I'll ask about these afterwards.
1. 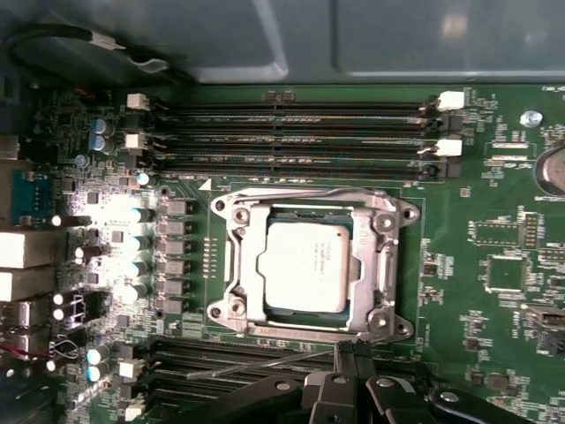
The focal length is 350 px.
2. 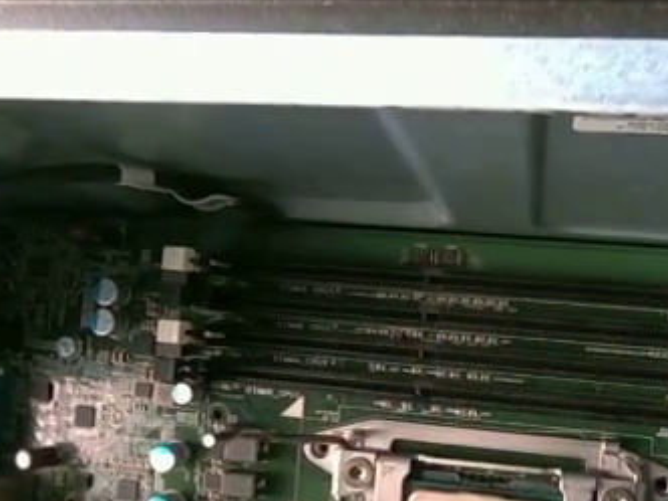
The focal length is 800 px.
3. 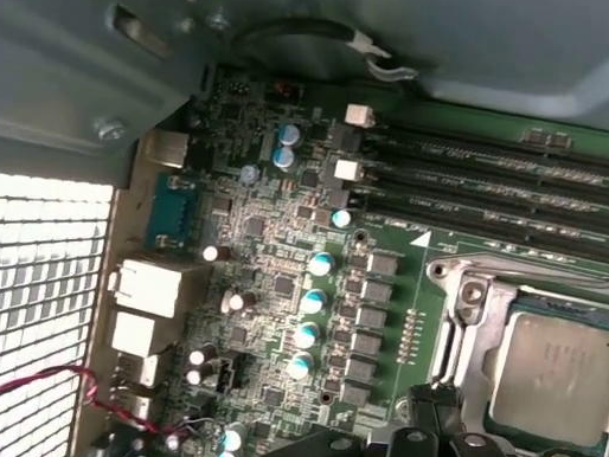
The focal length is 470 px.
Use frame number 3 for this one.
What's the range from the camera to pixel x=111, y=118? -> approximately 0.127 m
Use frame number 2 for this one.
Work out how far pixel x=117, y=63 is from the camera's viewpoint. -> approximately 0.083 m
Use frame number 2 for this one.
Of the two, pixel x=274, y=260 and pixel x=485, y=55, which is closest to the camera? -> pixel x=485, y=55
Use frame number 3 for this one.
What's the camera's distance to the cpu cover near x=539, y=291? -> approximately 0.164 m
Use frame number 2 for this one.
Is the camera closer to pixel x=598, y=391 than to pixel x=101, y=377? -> yes
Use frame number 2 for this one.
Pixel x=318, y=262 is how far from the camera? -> approximately 0.228 m
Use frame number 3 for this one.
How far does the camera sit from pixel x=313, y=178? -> approximately 0.185 m
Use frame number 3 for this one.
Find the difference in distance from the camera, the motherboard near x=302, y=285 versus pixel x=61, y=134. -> approximately 0.068 m
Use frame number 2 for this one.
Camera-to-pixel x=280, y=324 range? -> approximately 0.228 m
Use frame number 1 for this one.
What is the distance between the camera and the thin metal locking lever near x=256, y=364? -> approximately 0.176 m
